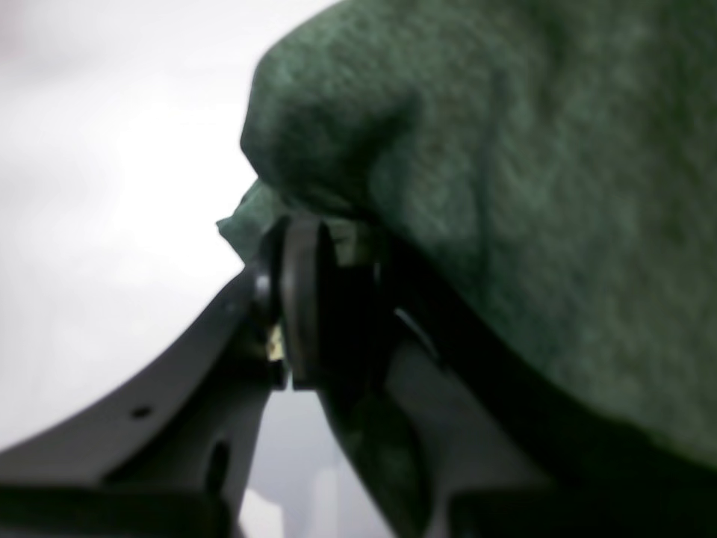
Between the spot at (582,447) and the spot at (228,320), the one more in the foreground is the spot at (582,447).
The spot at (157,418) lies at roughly 6 centimeters from the camera.
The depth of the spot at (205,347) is 7 centimeters.
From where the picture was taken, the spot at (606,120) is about 8 centimeters away.
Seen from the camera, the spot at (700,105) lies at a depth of 8 centimeters.
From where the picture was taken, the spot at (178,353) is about 7 centimeters away.
